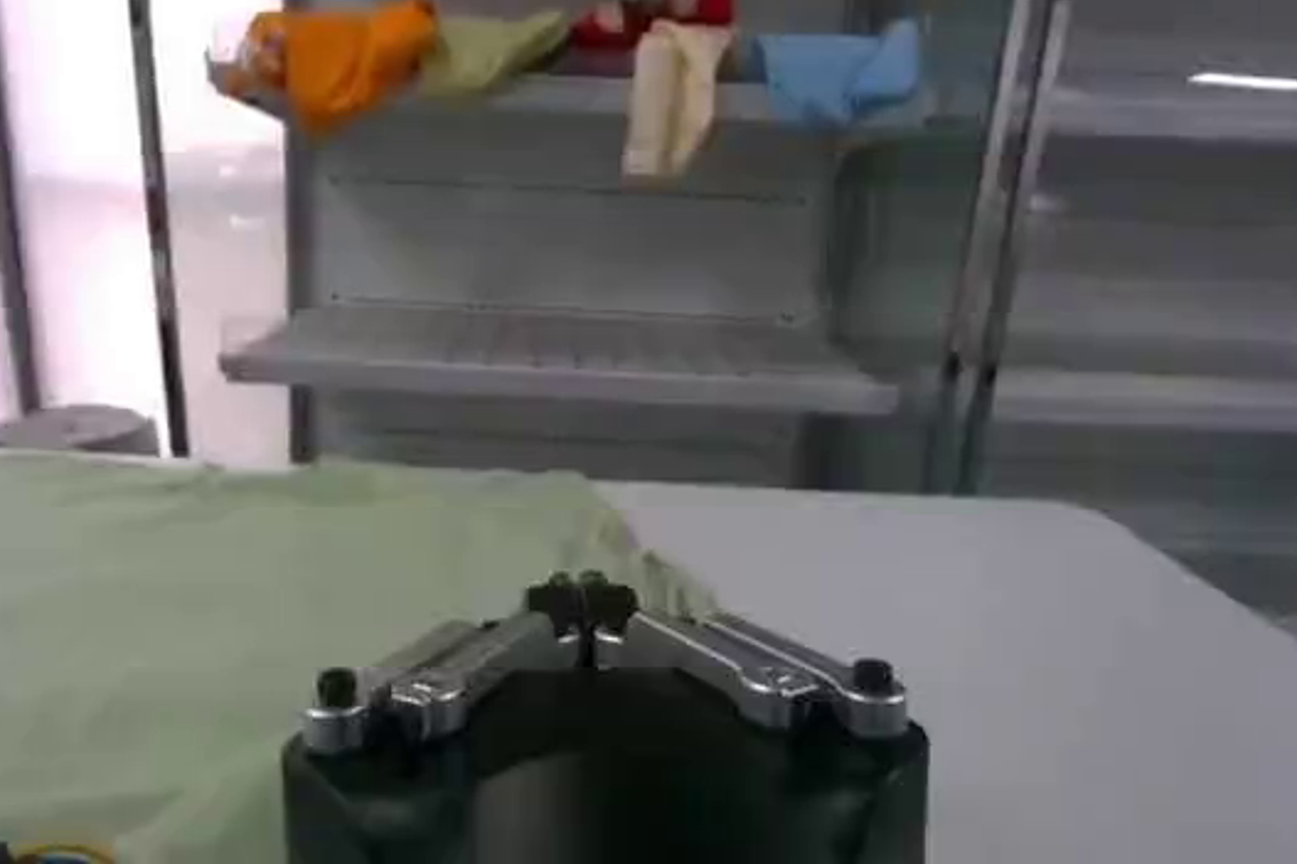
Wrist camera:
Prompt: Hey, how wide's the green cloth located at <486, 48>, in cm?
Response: The span of the green cloth located at <486, 48> from edge to edge is 8.1 centimetres.

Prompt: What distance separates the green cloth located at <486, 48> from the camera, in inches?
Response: The depth of the green cloth located at <486, 48> is 36.6 inches.

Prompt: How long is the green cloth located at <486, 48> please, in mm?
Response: The actual length of the green cloth located at <486, 48> is close to 147 millimetres.

